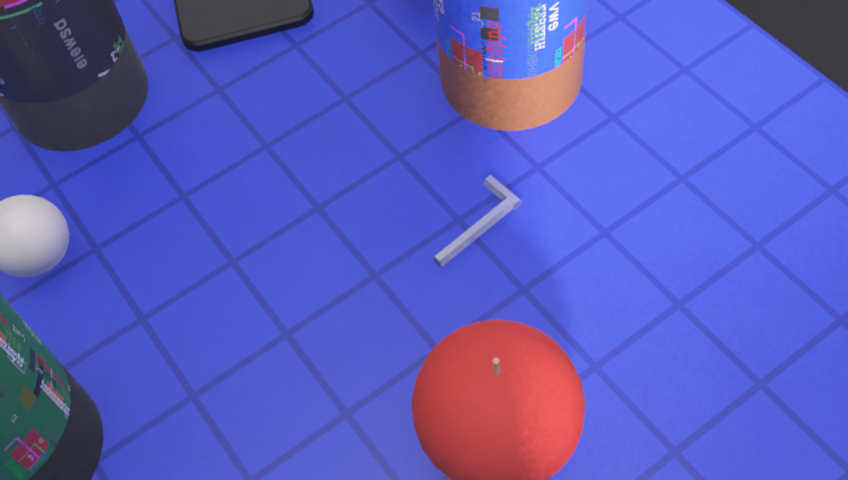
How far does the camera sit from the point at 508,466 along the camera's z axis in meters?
0.38

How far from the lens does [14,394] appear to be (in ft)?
1.23

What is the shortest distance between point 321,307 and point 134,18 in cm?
23.0

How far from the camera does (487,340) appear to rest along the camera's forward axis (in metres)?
0.40

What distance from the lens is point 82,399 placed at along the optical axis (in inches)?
17.24

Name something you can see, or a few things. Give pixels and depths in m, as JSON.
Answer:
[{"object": "ball", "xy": [31, 236], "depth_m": 0.474}]

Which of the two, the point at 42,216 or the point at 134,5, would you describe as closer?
the point at 42,216

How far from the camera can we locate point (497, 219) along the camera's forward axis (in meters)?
0.49

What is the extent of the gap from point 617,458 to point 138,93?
31.4cm

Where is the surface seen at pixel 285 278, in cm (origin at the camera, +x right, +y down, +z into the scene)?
(-6.7, 1.9, 49.0)

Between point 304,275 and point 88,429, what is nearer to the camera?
point 88,429

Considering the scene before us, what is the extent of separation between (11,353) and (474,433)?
17.2 cm

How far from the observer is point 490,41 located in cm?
47.3

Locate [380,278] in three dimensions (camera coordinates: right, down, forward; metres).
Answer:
(-0.021, 0.018, 0.486)

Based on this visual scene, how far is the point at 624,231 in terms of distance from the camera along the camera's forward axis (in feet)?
1.61

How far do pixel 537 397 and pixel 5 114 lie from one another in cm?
35.0

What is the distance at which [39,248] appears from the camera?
1.563 feet

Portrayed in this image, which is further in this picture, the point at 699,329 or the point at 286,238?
the point at 286,238
